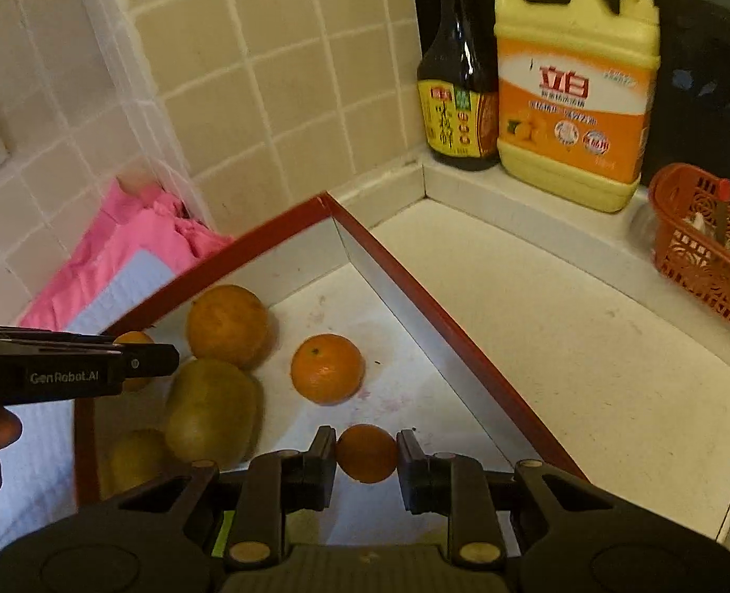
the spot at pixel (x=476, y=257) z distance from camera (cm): 37
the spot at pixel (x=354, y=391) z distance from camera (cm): 23
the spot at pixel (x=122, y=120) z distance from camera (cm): 37
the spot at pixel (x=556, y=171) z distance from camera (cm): 32
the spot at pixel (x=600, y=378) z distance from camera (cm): 25
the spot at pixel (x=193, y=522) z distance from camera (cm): 6
